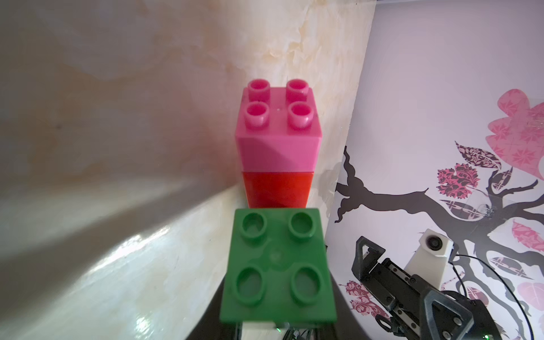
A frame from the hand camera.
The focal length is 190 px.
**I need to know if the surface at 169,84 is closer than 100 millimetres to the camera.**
Yes.

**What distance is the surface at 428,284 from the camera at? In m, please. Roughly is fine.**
About 0.28 metres.

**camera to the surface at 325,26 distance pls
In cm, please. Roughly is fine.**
About 21 centimetres.

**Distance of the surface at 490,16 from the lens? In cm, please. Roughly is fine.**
About 41 centimetres.

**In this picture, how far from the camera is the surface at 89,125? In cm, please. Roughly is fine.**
About 6 centimetres.

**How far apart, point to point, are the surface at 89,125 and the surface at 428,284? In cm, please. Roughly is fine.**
About 40 centimetres.

